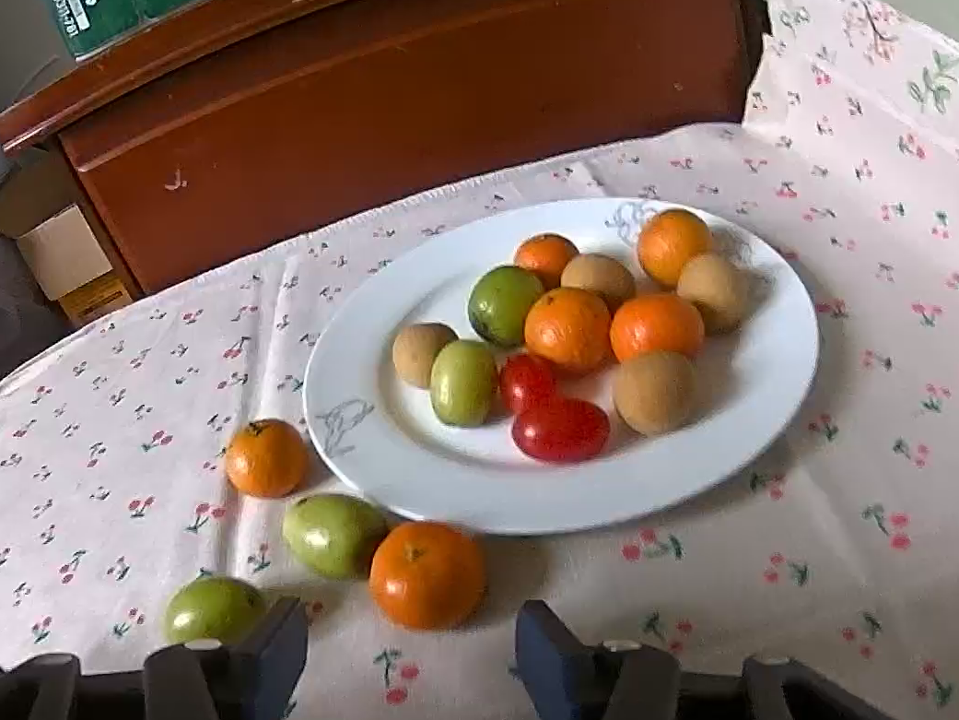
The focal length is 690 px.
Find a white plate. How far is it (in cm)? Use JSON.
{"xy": [373, 426], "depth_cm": 25.5}
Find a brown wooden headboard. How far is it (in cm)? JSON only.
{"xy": [363, 76], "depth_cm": 35.1}
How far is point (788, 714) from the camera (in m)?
0.069
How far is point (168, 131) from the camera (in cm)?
36.3
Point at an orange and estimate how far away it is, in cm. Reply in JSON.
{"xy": [567, 322], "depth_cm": 23.6}
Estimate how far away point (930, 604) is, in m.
0.142
